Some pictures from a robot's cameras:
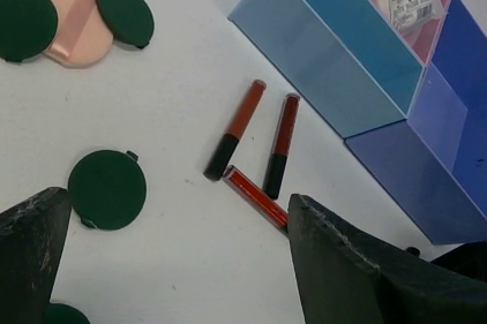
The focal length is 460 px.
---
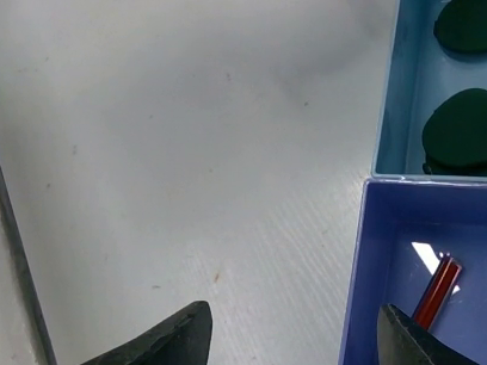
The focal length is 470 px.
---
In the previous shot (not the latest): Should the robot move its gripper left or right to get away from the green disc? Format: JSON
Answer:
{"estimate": "right"}
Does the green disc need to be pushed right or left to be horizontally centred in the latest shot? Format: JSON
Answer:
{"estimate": "left"}
